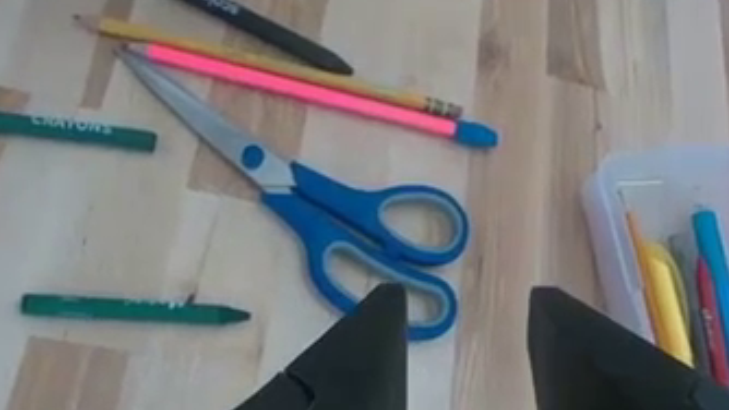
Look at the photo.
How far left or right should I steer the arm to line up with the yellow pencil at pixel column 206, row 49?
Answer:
left 103 mm
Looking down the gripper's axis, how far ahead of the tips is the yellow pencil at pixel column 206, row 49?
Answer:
238 mm
